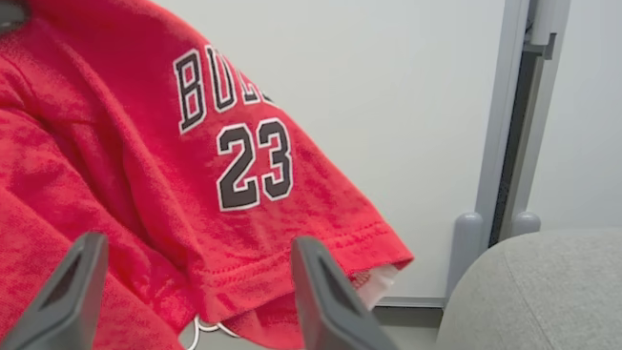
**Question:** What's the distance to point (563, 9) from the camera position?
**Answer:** 27.4 inches

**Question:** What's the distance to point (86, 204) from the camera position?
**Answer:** 5.4 inches

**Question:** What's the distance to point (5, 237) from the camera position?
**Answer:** 4.5 inches

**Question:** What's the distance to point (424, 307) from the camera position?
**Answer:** 37.9 inches

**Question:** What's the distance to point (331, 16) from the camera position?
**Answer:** 27.2 inches

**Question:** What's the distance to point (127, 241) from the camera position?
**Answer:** 5.7 inches

